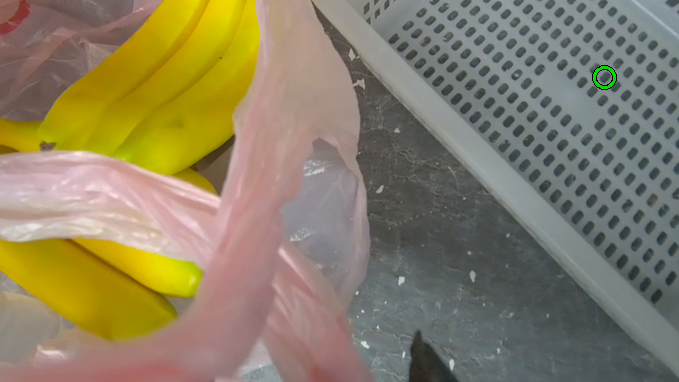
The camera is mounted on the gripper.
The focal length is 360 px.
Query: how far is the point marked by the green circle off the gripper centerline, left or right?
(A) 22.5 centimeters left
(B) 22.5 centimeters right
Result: B
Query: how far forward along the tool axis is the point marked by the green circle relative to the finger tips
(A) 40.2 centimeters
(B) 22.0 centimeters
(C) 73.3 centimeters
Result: B
